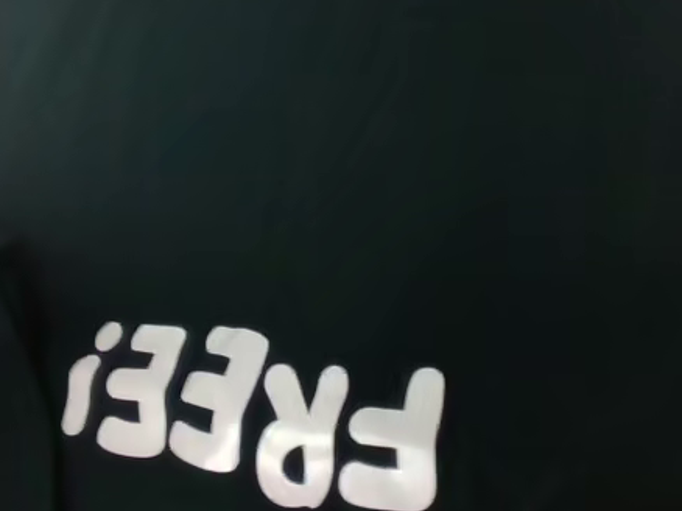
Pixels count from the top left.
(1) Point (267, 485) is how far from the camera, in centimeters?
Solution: 33.1
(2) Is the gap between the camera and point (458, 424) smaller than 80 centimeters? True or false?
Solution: true
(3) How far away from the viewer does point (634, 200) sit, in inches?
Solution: 11.8
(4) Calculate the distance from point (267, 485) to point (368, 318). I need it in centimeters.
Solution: 6.8
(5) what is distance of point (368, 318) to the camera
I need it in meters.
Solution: 0.333
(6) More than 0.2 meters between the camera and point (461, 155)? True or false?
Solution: true
